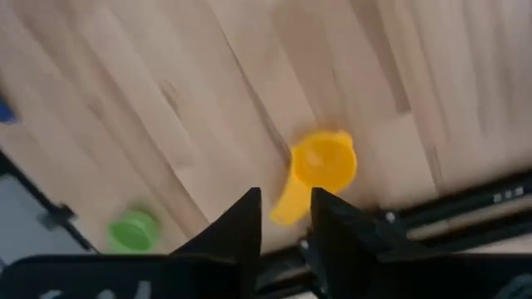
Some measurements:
the yellow cup at [322, 163] left-right relation to gripper = right
jaw tips to the yellow cup at [322, 163] forward along the tool axis (mm) = 162
